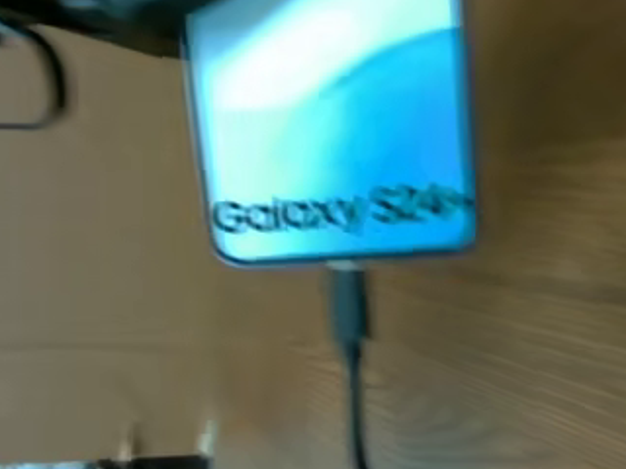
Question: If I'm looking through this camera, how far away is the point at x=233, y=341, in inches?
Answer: About 33.4in.

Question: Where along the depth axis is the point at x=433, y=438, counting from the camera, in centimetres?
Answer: About 41.8cm.

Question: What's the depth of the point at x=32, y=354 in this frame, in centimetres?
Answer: About 83.4cm.

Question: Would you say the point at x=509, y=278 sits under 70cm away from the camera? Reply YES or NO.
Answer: YES.

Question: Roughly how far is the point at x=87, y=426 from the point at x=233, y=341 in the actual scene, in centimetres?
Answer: About 22.0cm.

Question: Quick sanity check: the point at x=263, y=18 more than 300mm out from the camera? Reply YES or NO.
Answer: NO.

